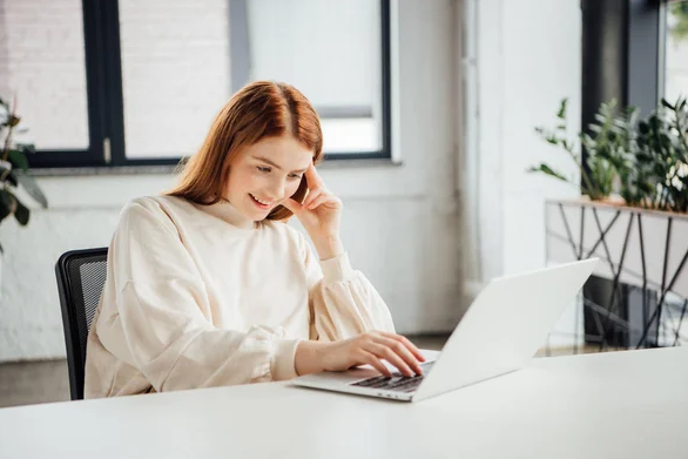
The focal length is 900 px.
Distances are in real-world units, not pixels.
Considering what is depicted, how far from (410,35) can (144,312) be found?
3394mm

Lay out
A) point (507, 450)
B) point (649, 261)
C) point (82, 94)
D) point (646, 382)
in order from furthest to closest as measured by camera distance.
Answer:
point (82, 94) > point (649, 261) > point (646, 382) > point (507, 450)

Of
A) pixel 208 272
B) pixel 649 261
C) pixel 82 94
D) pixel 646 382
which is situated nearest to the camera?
pixel 646 382

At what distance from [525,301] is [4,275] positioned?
3.54 meters

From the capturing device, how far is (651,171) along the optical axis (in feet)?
9.91

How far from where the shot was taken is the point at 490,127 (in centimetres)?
438

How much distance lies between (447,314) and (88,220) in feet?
6.21

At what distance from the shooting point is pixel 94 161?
4.37m

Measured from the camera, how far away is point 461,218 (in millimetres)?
4659

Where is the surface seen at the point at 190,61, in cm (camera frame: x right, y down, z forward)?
(-76, -83, 444)

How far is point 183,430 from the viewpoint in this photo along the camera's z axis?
1.09m

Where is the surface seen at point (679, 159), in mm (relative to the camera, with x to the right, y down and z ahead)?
(1079, -227, 2893)

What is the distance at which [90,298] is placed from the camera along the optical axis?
5.36 ft

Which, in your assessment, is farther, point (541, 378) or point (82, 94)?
point (82, 94)

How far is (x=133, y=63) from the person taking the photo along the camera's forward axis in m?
4.37

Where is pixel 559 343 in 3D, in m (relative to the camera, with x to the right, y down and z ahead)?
(1.04, 0.55, 4.32)

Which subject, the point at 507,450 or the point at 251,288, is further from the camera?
the point at 251,288

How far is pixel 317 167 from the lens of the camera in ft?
14.6

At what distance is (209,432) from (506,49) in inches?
136

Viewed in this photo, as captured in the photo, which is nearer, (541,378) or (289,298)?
(541,378)

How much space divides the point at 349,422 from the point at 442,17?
3738 mm

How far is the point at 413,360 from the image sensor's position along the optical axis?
130 centimetres

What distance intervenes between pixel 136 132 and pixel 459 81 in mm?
1646
